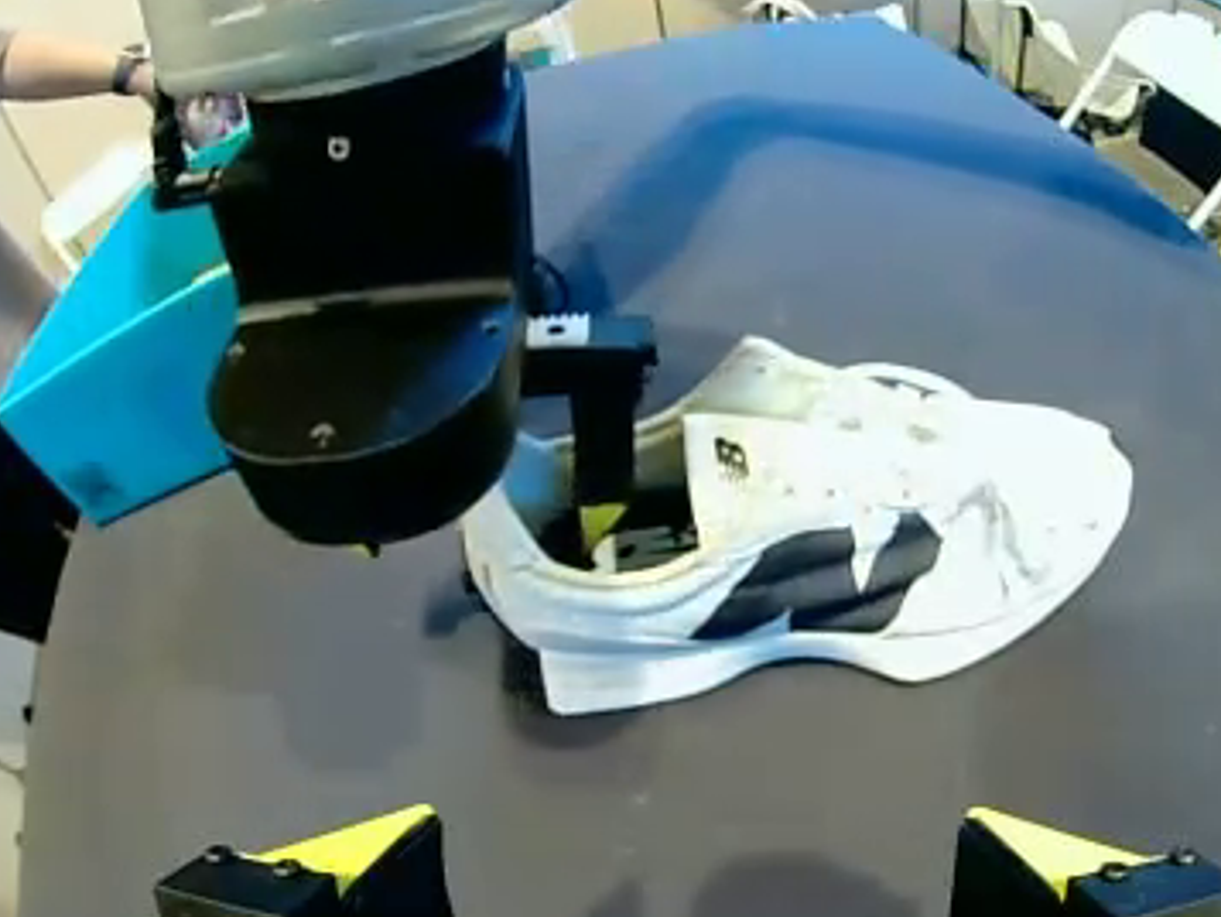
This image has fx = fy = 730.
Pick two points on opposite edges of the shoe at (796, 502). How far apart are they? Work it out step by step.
Physical size ~ 12.6 cm
Endpoints: (782, 350), (811, 657)
Size in the image = sqrt((811 - 782)**2 + (657 - 350)**2) = 308 px
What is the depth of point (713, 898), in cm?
25.8
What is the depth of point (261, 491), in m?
0.125
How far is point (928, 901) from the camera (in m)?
0.247
